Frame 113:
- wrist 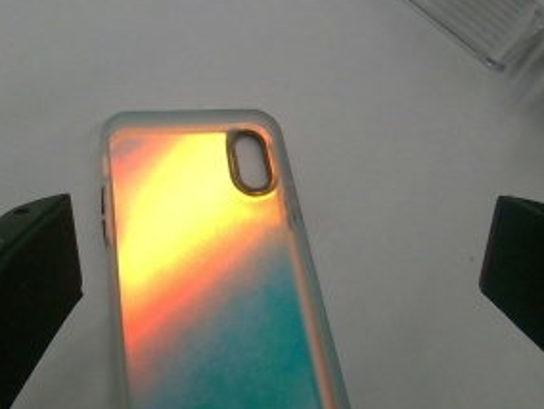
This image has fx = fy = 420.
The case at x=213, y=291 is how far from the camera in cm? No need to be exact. 15
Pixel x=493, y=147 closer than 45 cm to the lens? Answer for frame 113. yes
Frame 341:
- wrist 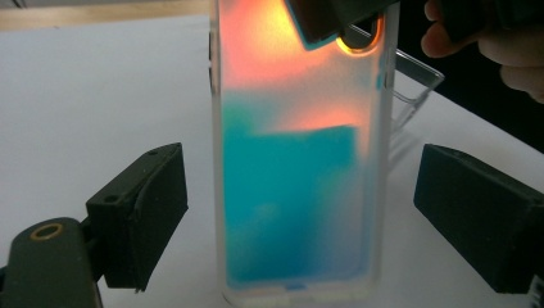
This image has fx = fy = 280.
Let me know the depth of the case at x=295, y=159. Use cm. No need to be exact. 12
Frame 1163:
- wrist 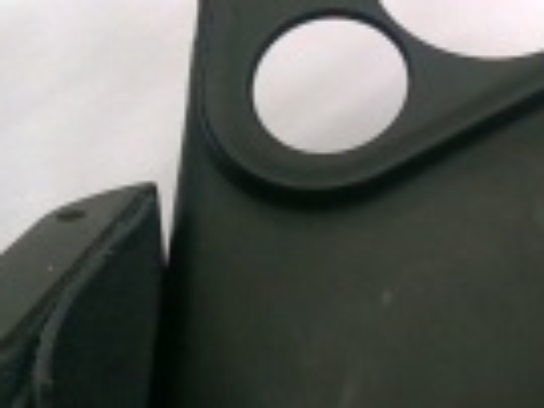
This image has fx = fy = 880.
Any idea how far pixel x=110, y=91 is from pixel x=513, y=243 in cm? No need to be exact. 12
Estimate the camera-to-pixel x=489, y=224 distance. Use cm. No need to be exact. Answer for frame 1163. 9
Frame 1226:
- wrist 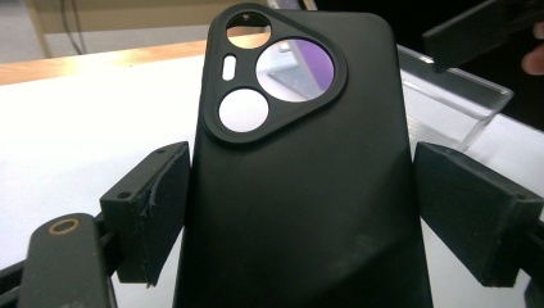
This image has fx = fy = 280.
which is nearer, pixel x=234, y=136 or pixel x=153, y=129 pixel x=234, y=136
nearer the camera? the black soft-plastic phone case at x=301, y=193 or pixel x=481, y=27 black soft-plastic phone case at x=301, y=193
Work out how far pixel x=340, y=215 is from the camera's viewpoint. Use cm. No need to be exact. 8
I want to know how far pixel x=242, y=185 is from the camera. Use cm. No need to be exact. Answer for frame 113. 17
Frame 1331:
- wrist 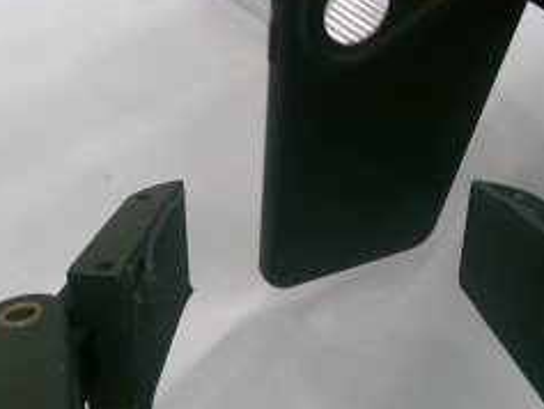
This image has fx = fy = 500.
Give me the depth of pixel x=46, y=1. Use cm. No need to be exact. 29
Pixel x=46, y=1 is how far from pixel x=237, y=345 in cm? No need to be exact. 22
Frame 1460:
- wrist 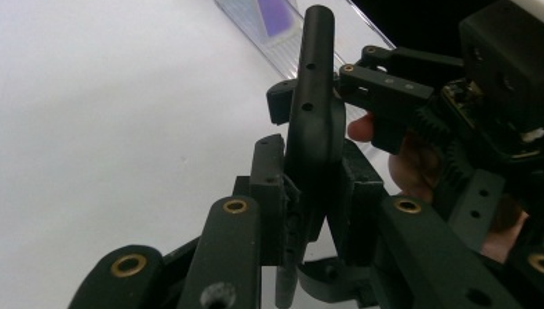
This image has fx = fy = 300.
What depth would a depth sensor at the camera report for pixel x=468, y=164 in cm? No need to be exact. 12
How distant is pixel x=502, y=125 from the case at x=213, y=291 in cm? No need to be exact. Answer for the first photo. 19
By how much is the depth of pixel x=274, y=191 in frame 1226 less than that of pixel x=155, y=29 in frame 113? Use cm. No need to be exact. 11
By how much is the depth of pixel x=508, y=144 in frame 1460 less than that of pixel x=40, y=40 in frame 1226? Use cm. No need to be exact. 107
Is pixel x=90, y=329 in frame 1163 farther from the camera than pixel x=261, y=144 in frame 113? no
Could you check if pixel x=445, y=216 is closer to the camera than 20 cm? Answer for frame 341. yes
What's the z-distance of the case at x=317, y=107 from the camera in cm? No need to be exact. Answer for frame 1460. 9
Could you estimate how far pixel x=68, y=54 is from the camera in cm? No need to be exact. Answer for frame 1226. 127
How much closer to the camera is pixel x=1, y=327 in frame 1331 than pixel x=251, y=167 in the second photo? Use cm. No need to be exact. 5
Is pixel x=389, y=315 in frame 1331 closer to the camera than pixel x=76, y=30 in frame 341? yes
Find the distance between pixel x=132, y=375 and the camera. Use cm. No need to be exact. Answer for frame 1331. 7
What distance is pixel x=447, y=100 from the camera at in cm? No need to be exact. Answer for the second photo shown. 41
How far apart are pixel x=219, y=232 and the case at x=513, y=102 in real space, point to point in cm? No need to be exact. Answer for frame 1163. 3
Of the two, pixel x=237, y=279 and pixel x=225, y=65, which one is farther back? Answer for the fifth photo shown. pixel x=225, y=65
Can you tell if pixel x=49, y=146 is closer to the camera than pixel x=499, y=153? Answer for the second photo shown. yes
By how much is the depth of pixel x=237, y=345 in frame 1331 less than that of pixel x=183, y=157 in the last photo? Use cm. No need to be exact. 6
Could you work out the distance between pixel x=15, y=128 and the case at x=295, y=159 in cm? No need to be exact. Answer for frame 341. 22
